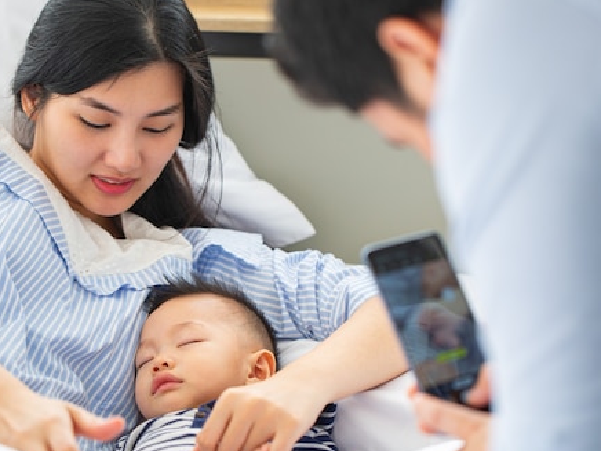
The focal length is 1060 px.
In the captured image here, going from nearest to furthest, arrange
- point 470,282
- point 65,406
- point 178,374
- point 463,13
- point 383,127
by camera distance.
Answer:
1. point 463,13
2. point 383,127
3. point 65,406
4. point 178,374
5. point 470,282

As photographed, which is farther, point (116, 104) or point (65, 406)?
point (116, 104)

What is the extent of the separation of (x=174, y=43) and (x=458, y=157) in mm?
906

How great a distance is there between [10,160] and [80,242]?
147 mm

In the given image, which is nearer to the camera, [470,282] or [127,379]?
[127,379]

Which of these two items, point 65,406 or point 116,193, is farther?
point 116,193

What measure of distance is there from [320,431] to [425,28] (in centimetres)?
79

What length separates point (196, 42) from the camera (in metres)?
1.49

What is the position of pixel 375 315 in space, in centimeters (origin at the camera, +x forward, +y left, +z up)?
(140, -10, -12)

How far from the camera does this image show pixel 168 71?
141 cm

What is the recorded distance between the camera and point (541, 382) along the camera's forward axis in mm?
565

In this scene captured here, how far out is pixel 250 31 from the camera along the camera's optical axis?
6.36 ft

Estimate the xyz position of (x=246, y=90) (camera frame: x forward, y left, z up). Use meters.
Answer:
(1.94, 0.10, 0.25)

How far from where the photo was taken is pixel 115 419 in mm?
997

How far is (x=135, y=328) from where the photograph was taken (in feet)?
4.57

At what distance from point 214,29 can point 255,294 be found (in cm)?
63

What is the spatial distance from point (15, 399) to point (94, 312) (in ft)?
1.06

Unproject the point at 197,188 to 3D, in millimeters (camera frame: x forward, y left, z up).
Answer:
(1730, 168, 61)

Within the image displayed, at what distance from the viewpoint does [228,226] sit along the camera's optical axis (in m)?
1.78

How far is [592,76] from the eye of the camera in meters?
0.55

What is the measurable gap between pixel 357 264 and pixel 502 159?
143cm

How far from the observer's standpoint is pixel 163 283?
1.46 meters

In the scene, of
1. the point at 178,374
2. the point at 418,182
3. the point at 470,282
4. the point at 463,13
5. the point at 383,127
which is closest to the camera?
the point at 463,13
